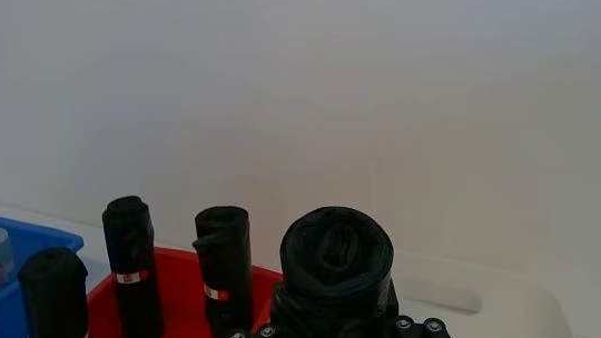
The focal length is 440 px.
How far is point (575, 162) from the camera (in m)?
0.436
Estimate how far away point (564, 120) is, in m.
0.424
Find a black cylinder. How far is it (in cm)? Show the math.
Position in the image: (127, 217)
Opposite edges: (114, 276), (155, 269)
Size in pixels = √((155 - 114)² + (276 - 269)²) = 42 px
Real size ≈ 3.7 cm
Distance from the camera = focal length · real size / size in pixels = 440 · 3.7 / 42 = 38.8 cm
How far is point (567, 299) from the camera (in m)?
0.493
